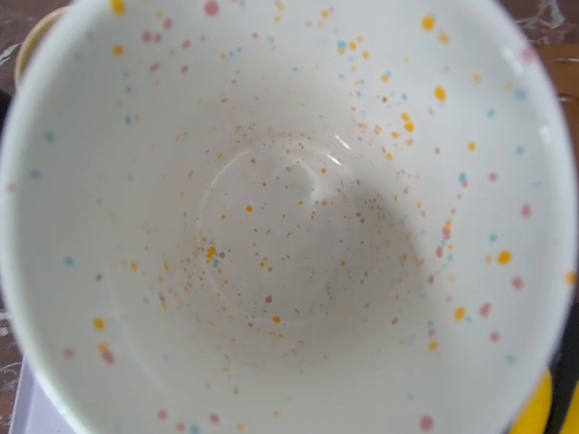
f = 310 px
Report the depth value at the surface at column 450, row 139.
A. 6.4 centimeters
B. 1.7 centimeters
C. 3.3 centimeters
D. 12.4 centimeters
A.
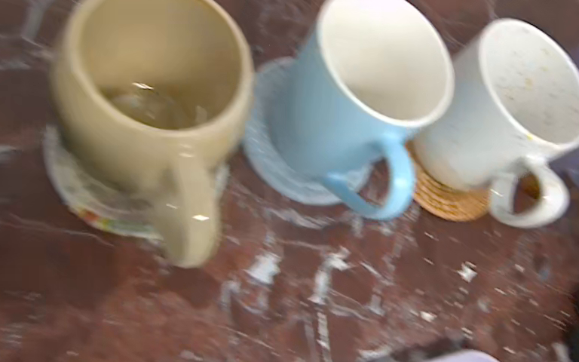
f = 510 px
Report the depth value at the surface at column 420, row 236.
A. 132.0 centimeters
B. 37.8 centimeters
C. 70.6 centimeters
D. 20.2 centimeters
B.
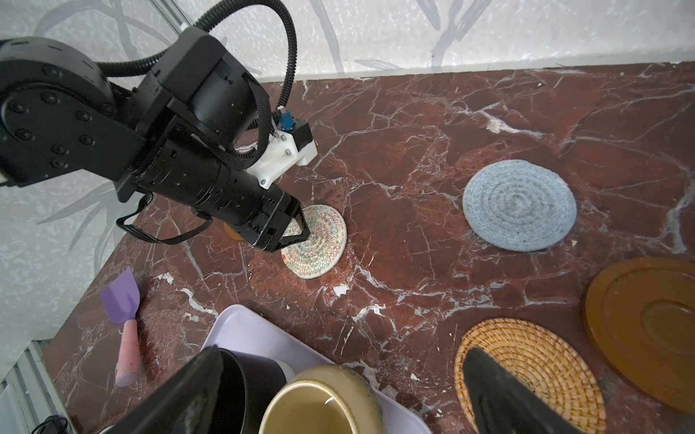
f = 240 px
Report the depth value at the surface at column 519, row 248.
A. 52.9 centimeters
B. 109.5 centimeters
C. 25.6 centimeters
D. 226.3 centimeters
C.
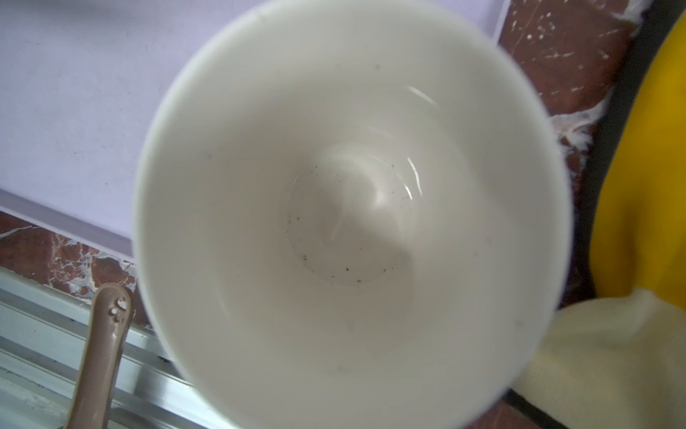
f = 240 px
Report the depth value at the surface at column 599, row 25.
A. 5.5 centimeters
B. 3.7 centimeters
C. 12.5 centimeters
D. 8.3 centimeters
C.
